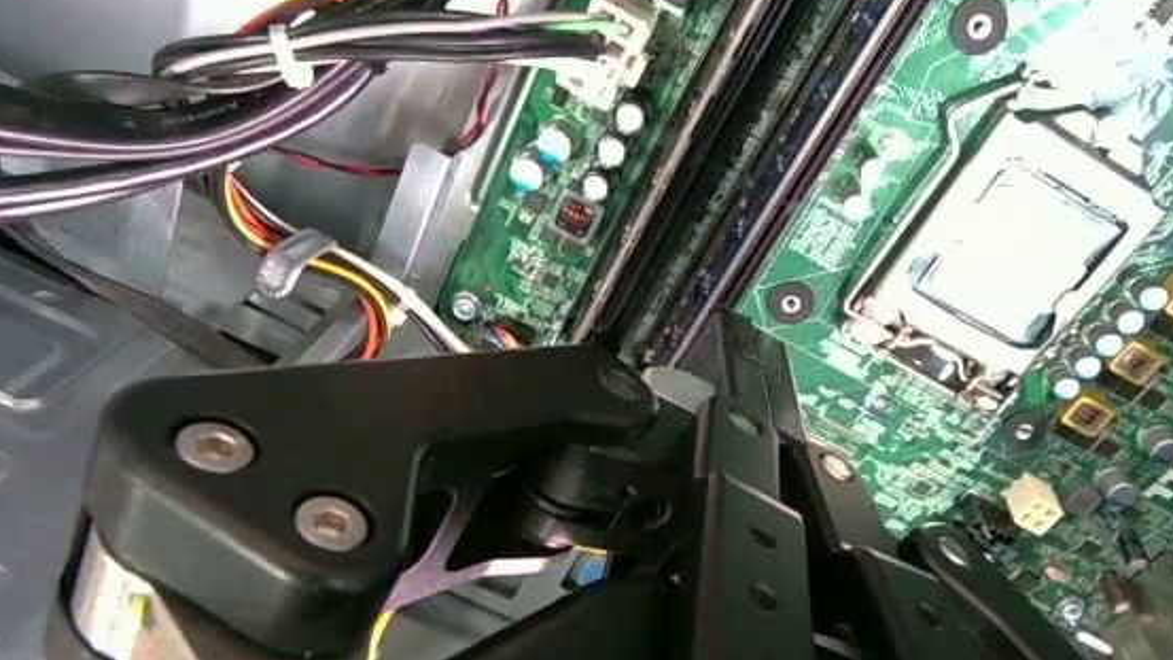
**how wide would u say the processor socket near (x=1025, y=223) is**
About 1.9in.

**Work out how far the processor socket near (x=1025, y=223) is from the camera's viewpoint.**
About 7.7in.

**How far does the processor socket near (x=1025, y=223) sit from the green motherboard near (x=1053, y=293)?**
About 0.8in.

**If I'm looking through this camera, how far away is the green motherboard near (x=1053, y=293)?**
About 8.0in.

